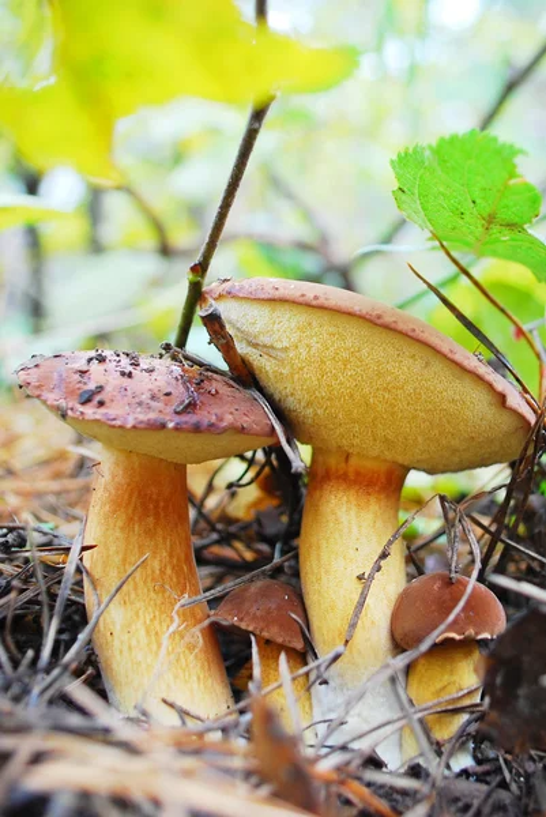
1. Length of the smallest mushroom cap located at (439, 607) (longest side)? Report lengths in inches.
1.0 in
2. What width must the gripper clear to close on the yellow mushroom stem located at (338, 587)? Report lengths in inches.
1.0 in
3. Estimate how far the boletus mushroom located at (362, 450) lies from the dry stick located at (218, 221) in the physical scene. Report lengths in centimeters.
6.9 cm
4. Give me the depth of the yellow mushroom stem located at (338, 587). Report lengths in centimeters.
21.6 cm
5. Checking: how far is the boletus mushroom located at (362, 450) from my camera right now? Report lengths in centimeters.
21.9 cm
